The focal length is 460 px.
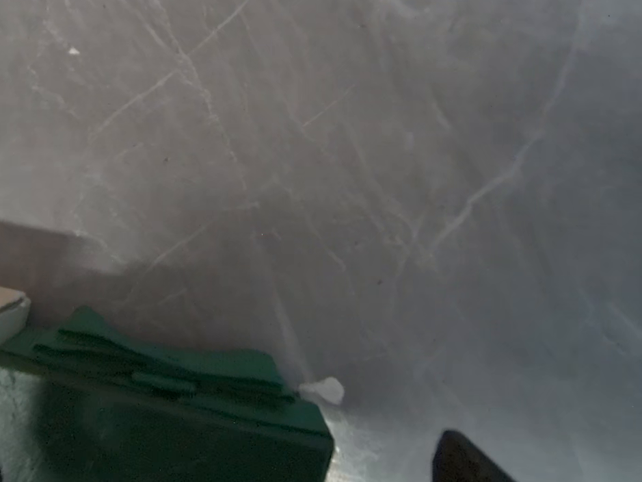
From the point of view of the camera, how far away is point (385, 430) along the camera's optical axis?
0.159m

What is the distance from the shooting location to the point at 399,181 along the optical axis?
154 millimetres

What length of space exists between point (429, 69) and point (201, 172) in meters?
0.079

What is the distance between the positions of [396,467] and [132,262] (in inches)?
4.03

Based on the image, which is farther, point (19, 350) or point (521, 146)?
point (521, 146)

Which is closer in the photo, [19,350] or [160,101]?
[19,350]

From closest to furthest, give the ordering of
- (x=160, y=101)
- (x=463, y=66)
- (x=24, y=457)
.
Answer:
1. (x=24, y=457)
2. (x=160, y=101)
3. (x=463, y=66)

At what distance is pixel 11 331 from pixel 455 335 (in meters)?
0.133

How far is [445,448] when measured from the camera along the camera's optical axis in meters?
0.105

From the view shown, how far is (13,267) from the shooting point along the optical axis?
0.129m

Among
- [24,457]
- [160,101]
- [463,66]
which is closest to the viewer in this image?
[24,457]

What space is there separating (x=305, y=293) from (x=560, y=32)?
0.112 m

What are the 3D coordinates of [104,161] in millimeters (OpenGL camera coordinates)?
(-68, 23, -133)

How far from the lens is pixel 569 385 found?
0.559ft

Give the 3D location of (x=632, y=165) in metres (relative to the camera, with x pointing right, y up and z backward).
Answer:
(0.095, 0.024, -0.170)

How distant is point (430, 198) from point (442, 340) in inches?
1.65

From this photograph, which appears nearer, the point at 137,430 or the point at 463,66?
the point at 137,430

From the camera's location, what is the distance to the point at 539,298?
167mm

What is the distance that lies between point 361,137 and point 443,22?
0.142 ft

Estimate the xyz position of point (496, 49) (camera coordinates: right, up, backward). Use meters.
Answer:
(0.054, 0.057, -0.158)

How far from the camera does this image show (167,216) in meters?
0.139

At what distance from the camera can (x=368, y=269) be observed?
0.505ft

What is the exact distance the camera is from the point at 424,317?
15.9 centimetres
